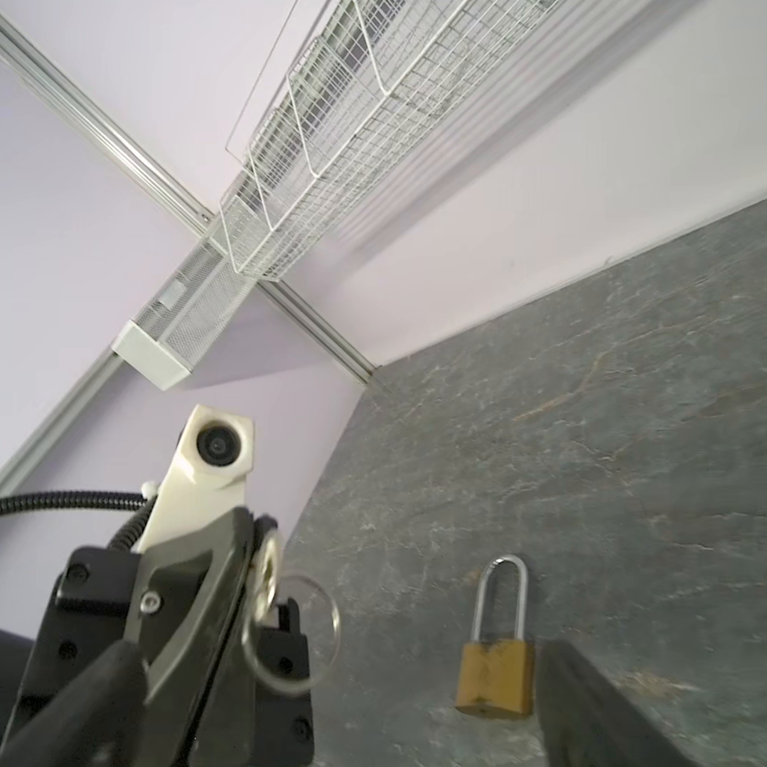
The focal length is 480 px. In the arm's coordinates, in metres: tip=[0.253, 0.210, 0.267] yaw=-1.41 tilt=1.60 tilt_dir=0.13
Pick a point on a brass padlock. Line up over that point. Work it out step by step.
Brass padlock: pixel (495, 666)
Where the gripper would land: below the image
Offset right in the image ≈ -0.088 m
Offset up in the image ≈ 0.170 m
Image right, in the arm's axes = (cos(yaw), sin(yaw)) = (cos(-1.41), sin(-1.41)) = (0.160, -0.987)
Image up, in the arm's axes = (-sin(yaw), cos(yaw)) = (0.987, 0.160)
Move = offset right × image right + offset up × image up = -0.088 × (0.160, -0.987) + 0.170 × (0.987, 0.160) = (0.154, 0.114) m
Target = tip + move = (0.253, 0.210) + (0.154, 0.114) = (0.407, 0.324) m
Length of the move = √(0.154² + 0.114²) = 0.192 m
Lined up before moving (within 0.02 m)? 0.192 ≥ 0.02, so no
